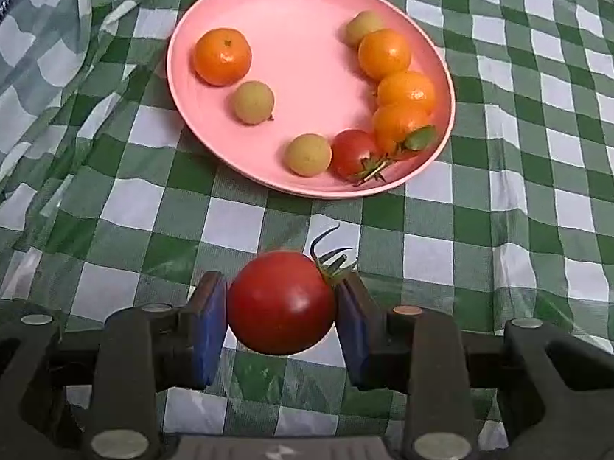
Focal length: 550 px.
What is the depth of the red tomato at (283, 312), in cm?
14.3
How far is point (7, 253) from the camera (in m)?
0.267
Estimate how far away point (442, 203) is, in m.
0.346
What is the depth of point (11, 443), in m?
0.055
